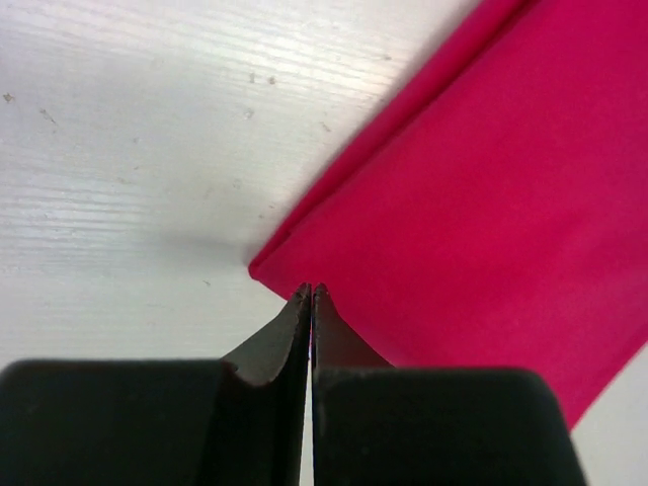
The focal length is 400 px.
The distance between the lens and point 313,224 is 18 cm.
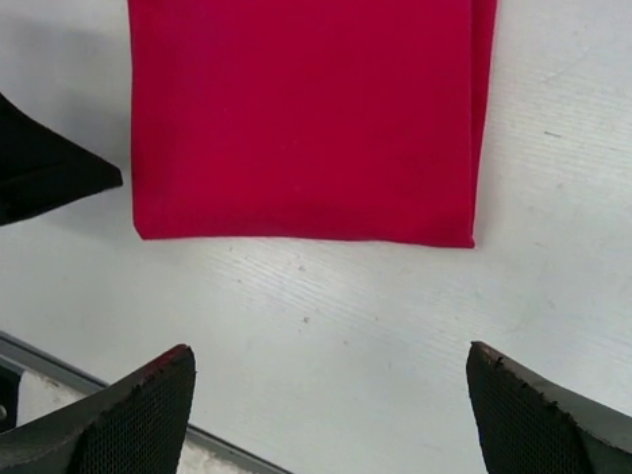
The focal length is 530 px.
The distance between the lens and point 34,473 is 7 cm.
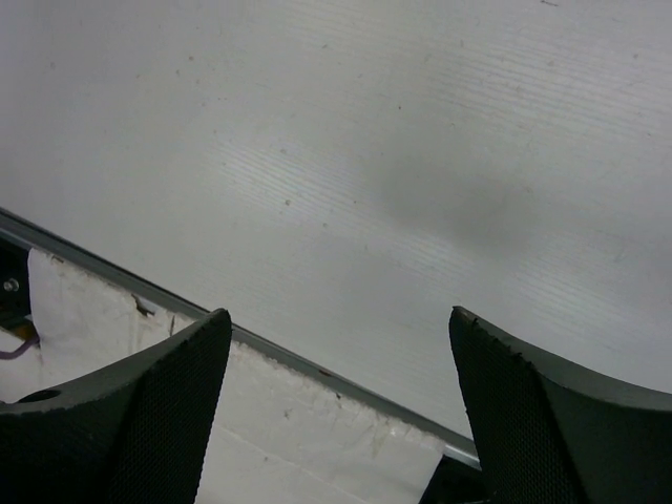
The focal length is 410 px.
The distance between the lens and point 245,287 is 33 cm.
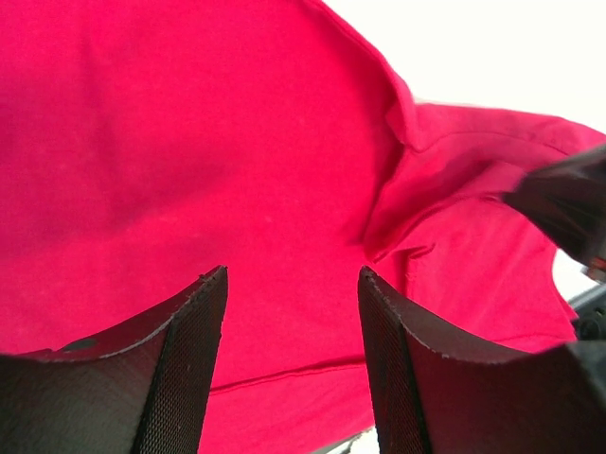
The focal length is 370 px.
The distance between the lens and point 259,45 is 19 cm.
